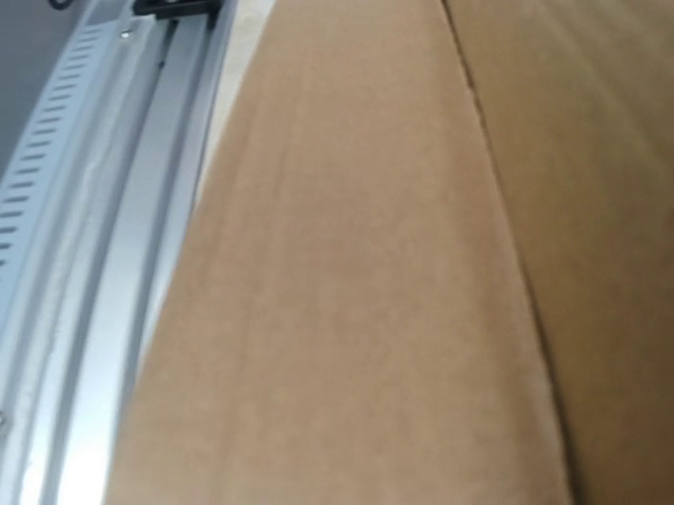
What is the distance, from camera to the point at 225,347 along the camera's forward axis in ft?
0.208

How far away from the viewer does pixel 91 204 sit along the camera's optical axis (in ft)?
0.908

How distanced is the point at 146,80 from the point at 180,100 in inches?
1.45

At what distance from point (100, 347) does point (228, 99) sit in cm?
16.4

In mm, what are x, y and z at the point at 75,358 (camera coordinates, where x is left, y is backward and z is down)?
(117, -228, 48)

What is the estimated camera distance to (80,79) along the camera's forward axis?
34.0cm

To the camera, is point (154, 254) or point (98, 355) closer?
point (98, 355)

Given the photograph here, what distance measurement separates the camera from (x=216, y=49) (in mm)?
341

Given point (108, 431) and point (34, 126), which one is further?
point (34, 126)

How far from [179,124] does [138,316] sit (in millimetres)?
124

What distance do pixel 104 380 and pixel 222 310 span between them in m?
0.183

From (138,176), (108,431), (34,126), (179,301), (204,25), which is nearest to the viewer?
(179,301)

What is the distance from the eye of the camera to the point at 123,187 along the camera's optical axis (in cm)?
28.3

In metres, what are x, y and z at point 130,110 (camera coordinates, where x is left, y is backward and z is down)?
(0.125, -0.315, -0.088)

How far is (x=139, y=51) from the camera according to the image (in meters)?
0.349

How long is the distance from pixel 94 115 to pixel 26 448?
206mm

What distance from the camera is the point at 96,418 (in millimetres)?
212

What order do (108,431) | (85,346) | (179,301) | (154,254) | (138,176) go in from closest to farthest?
(179,301), (108,431), (85,346), (154,254), (138,176)

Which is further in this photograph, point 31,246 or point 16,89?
point 16,89

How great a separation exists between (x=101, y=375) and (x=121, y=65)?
8.73 inches

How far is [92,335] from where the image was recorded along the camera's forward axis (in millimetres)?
234

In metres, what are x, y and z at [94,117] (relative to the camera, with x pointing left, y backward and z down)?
(0.149, -0.316, -0.085)

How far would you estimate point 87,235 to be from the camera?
0.871ft
